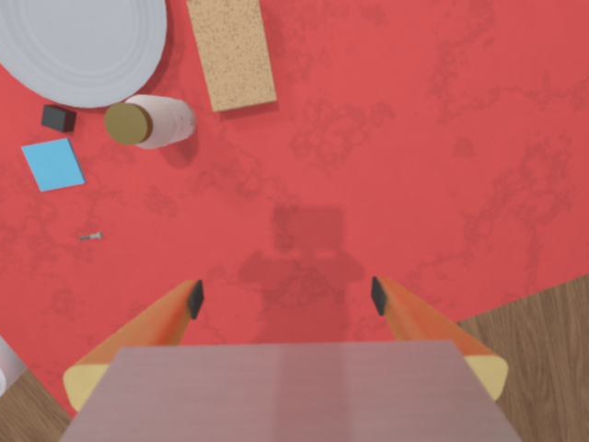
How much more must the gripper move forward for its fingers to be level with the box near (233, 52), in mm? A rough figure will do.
221 millimetres
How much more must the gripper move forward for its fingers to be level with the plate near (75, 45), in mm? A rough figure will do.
250 millimetres
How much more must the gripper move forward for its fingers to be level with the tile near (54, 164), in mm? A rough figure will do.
244 millimetres
